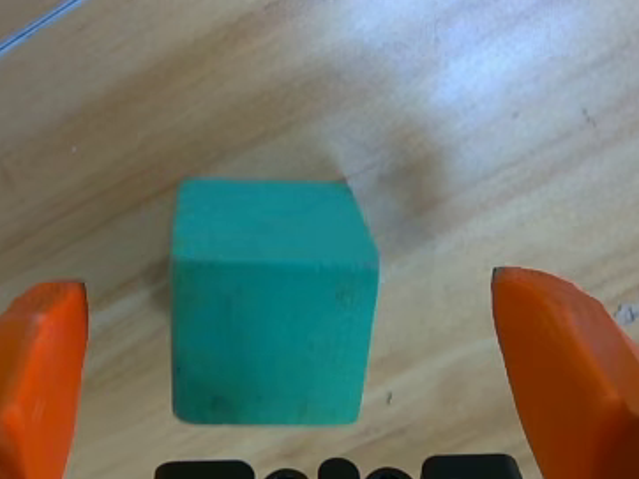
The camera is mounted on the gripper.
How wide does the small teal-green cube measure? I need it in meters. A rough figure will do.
0.04

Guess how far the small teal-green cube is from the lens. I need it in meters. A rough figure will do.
0.13

